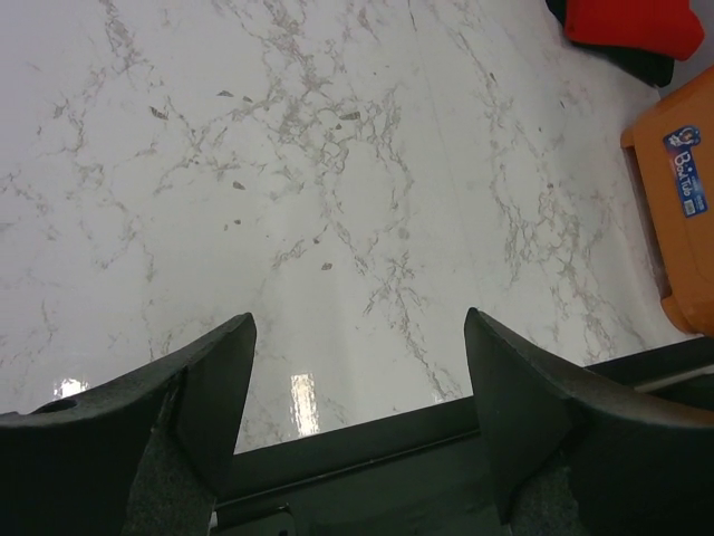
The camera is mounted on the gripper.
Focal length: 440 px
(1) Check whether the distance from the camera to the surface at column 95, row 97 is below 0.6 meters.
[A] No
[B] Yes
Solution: B
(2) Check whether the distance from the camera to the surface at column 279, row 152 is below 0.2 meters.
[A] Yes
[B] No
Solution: B
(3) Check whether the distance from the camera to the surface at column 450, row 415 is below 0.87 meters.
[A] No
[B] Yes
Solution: B
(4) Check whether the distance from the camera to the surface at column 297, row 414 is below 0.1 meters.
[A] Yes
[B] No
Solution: B
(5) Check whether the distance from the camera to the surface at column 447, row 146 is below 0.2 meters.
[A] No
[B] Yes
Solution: A
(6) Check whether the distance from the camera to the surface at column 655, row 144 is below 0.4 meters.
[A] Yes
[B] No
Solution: B
